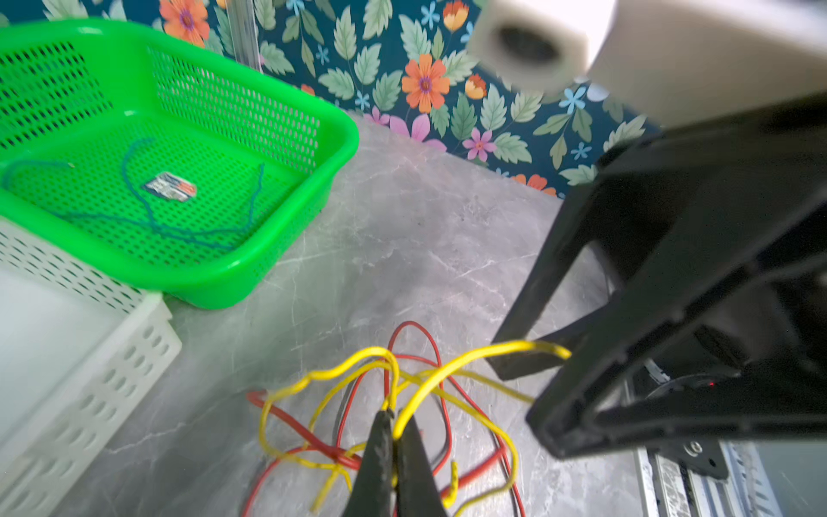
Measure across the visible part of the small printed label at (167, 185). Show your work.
True span ≈ 5.4 cm
Edges: (152, 179), (192, 197)
Apparent span = √((192 - 152)² + (197 - 179)²) = 44 px
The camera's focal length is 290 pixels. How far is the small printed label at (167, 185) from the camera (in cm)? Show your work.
Distance from the camera = focal length · true span / apparent span = 290 · 5.4 / 44 = 35.6 cm
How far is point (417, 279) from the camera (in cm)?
34.6
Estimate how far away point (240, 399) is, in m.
0.23
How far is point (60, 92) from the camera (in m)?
0.34
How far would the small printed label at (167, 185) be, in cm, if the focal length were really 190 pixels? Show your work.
Distance from the camera = focal length · true span / apparent span = 190 · 5.4 / 44 = 23.3 cm
